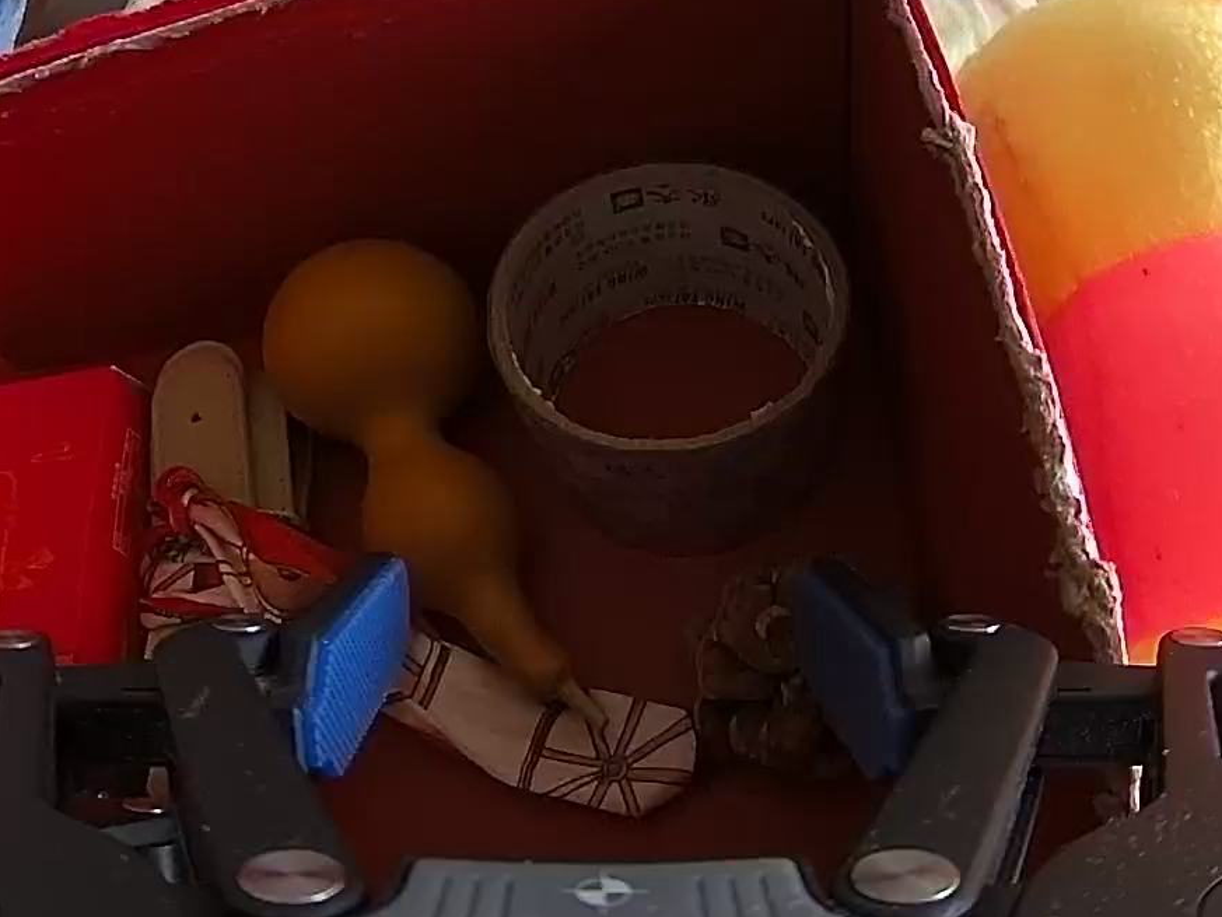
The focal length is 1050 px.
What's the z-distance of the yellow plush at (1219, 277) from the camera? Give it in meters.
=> I'd say 0.170 m.
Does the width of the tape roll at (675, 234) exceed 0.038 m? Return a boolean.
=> True
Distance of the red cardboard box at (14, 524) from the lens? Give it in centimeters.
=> 24.8 cm.
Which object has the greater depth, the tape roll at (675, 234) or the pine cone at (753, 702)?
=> The tape roll is the more distant one.
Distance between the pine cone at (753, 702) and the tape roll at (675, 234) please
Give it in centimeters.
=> Estimated: 12.4 cm.
